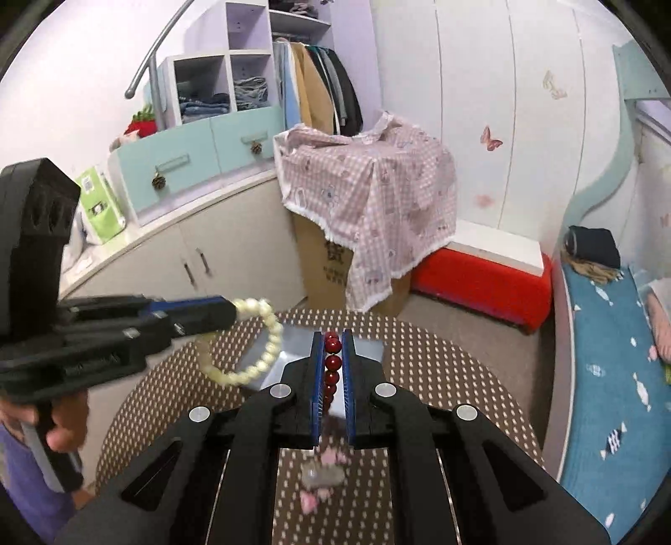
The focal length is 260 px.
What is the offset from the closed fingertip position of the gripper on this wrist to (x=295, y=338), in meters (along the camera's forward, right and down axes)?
(0.173, -0.042, 0.034)

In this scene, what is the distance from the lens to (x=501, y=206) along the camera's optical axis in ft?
3.830

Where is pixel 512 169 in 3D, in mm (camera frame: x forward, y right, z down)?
(1022, 951, -575)

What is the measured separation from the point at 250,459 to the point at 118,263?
83.0 centimetres

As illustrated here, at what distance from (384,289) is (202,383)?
0.725 m

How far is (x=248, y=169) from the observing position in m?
0.991

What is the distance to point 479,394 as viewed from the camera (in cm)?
25.6

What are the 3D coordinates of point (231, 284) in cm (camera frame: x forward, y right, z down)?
(98.8, -39.6, 1.9)

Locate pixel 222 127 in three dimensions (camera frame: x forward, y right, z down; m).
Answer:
(0.814, -0.419, -0.586)

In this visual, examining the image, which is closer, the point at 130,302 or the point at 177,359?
the point at 130,302

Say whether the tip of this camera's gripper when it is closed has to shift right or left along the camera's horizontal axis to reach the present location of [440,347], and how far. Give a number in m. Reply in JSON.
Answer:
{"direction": "right", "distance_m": 0.149}

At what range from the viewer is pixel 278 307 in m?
1.280

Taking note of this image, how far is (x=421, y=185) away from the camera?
3.215 ft

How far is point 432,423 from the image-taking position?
65 mm

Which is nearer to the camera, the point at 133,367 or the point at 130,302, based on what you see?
the point at 133,367

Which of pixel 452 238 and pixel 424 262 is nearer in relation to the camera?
pixel 452 238

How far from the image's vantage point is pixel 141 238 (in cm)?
64.0

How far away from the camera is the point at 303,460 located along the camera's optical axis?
0.224 m

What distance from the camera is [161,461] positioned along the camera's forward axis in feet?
0.148

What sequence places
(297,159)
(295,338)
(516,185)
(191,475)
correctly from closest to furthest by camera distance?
(191,475) < (295,338) < (297,159) < (516,185)

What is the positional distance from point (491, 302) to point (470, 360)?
105.7cm

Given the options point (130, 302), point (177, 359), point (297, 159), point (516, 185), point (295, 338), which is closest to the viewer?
point (130, 302)

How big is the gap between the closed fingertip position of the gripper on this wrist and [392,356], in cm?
22.1

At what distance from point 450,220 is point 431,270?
0.899ft

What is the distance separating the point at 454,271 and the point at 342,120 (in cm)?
97.1

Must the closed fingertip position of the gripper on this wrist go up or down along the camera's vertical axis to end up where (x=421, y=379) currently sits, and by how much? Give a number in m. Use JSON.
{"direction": "down", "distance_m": 0.088}

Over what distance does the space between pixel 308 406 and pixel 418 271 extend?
1.341 meters
